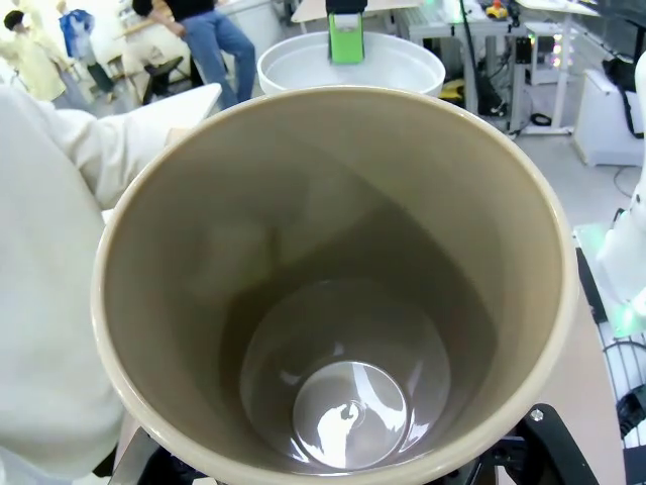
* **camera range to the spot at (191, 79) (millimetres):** 3339
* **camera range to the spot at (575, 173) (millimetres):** 1687
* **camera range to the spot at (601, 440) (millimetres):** 265
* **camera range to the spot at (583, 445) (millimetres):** 269
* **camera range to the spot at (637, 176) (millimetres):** 1562
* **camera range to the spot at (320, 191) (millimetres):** 136
